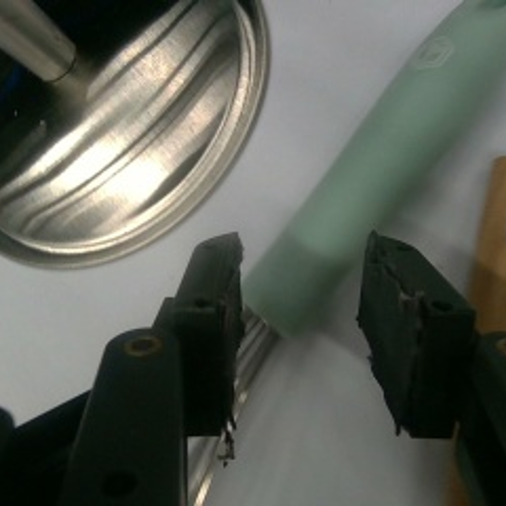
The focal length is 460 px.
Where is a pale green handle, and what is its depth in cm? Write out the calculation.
Location: (429, 104)
Endpoints: (361, 127), (420, 174)
Span in the image = sqrt((420 - 361)^2 + (174 - 127)^2) = 75 px
True span: about 2.2 cm
Distance = focal length * true span / span in the image = 460 * 2.2 / 75 = 13.5 cm
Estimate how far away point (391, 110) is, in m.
0.13
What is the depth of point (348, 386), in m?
0.13
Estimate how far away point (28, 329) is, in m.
0.17
